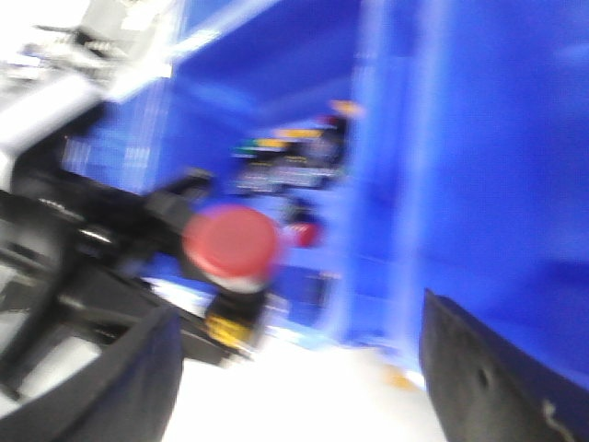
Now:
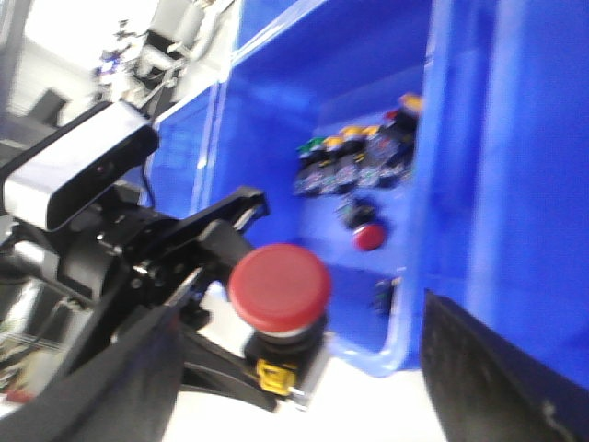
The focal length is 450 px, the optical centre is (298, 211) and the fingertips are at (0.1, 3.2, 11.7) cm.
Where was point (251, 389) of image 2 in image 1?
[201, 342]
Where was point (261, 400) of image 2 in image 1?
[210, 354]
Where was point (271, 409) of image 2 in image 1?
[217, 363]
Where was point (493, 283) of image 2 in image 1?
[421, 257]
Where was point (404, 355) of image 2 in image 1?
[336, 328]
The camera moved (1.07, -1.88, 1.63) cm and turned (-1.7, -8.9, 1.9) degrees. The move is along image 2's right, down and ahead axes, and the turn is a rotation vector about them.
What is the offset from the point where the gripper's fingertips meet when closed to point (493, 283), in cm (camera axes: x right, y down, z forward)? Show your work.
In image 1: (421, 257)
Lens distortion: small
Corrected for the turn = (421, 257) rotated by (1.7, 8.9, -1.9) degrees = (501, 240)
Shift in y = 240 - 283 = -43 px
Pixels from centre = 240 - 211 = 29 px
Depth = (focal length * move down - pixels from centre * move ahead) / shift = (450 * (-1.88) - 29 * 1.63) / (-43) = (-846 - 47.27) / (-43) = -893.27 / (-43) = 20.8 cm
Right of the camera = (x - centre x) * depth / focal length = (493 - 298) * 20.8 / 450 = 9.0 cm
Down from the camera = (y - centre y) * depth / focal length = (283 - 211) * 20.8 / 450 = 3.3 cm
From the fingertips = (right, down, depth) - fingertips = (9.0, 3.3, 20.8) - (0.1, 3.2, 11.7) = (8.9, 0.1, 9.1) cm
Between the fingers? no
